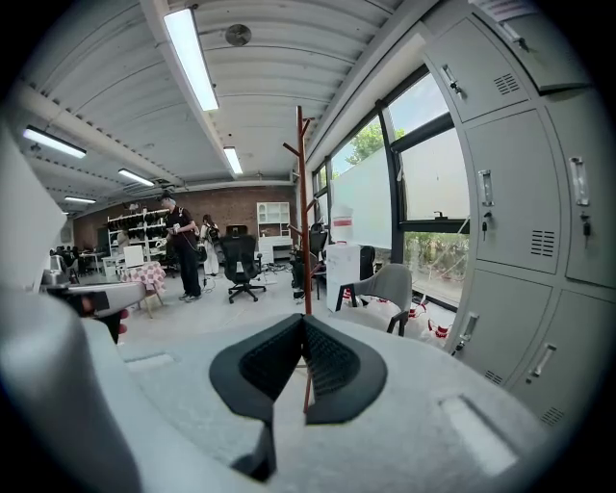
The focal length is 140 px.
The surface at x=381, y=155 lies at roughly 1.48 metres from the camera.
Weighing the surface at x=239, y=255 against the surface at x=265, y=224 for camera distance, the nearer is the surface at x=239, y=255.
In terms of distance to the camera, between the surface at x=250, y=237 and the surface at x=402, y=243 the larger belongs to the surface at x=250, y=237.
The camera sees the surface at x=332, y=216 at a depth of 1.60 metres.
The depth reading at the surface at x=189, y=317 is 1.48 metres.
